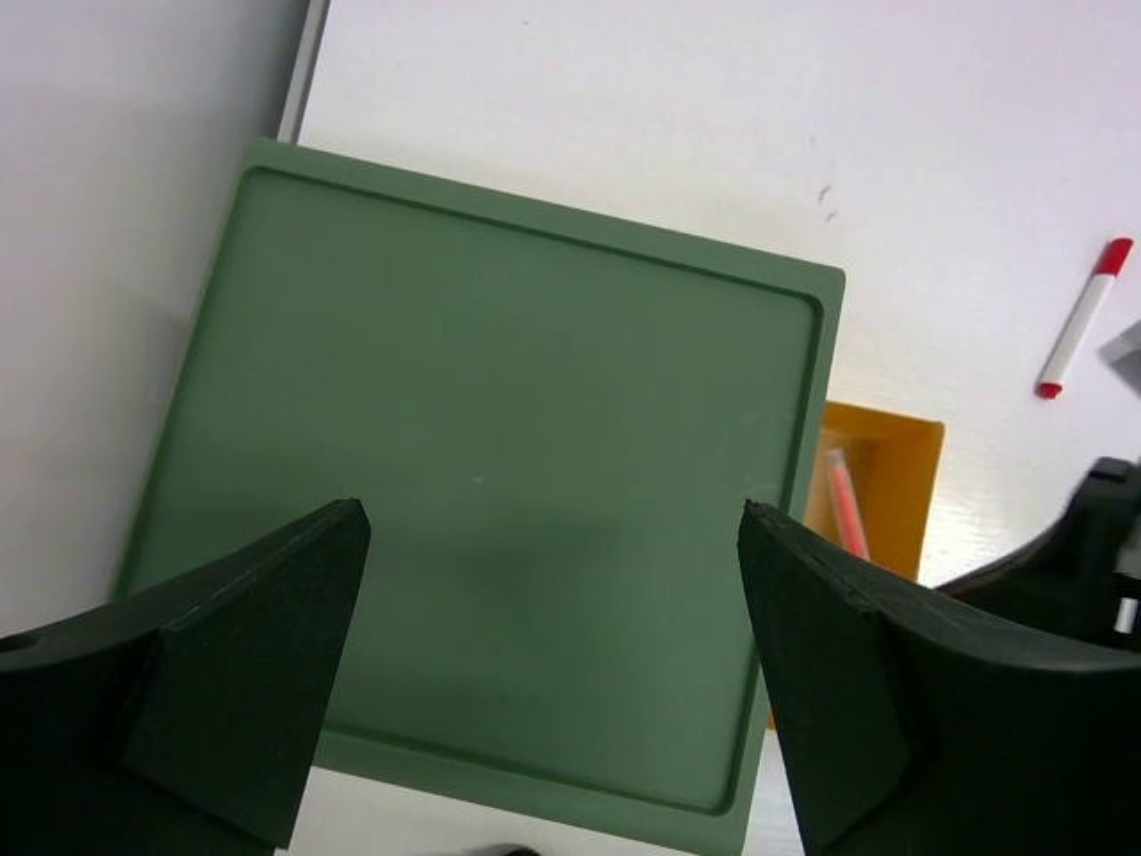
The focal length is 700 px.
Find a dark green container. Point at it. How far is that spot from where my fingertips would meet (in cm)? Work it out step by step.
Where the fingertips would meet: pixel (545, 515), depth ≈ 14.9 cm
Dark green container: pixel (482, 502), depth ≈ 21.4 cm
Ahead = object depth − fingertip depth = 21.4 − 14.9 = 6.5 cm
Right of the fingertips ≈ -2.2 cm
Down from the fingertips ≈ 0.4 cm
Distance = √(ahead² + right² + down²) = √(6.5² + (-2.2)² + 0.4²) = 6.9 cm
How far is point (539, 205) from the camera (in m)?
0.22
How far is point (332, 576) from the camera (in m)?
0.13
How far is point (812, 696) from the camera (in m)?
0.10
